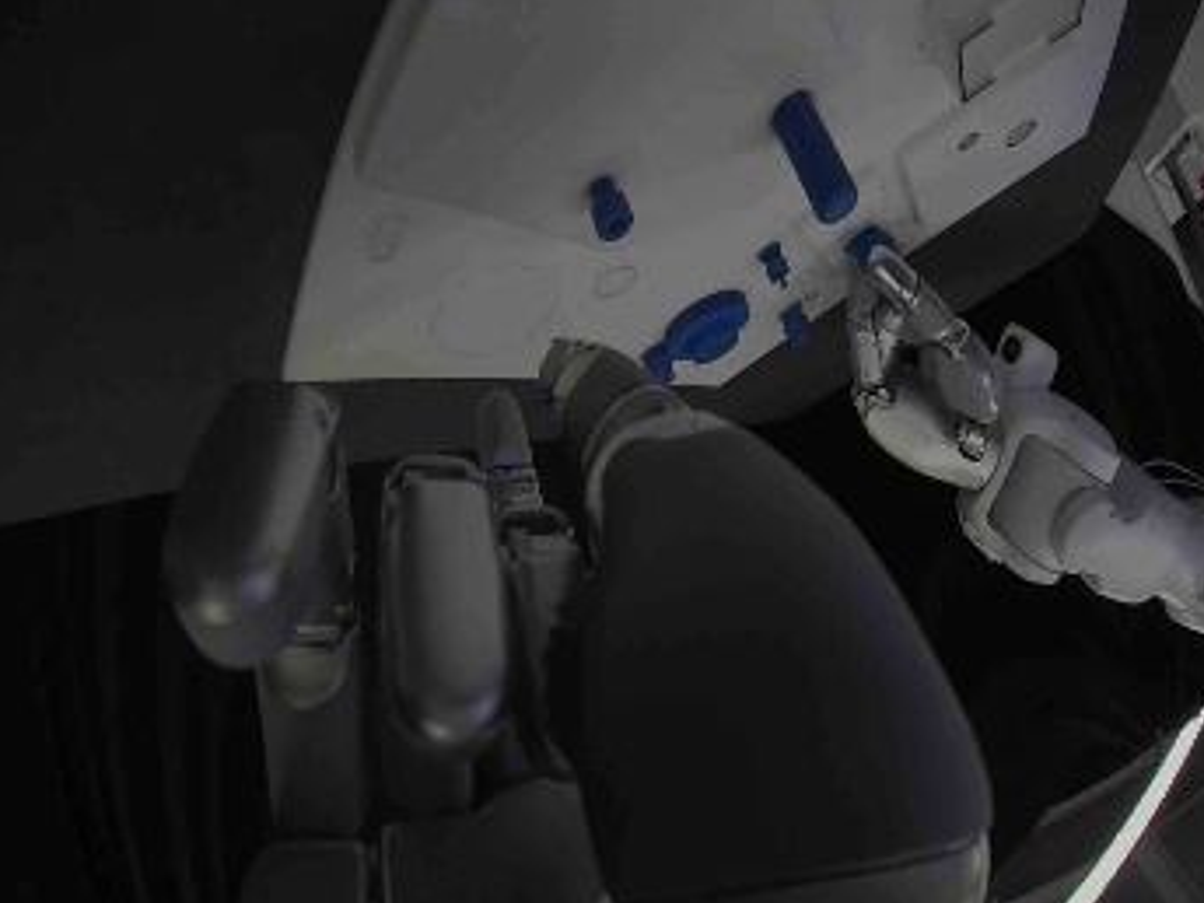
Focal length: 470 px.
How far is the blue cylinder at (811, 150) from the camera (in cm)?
15.3
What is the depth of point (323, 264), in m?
0.150
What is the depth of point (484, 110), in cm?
11.3
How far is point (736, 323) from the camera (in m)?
0.313
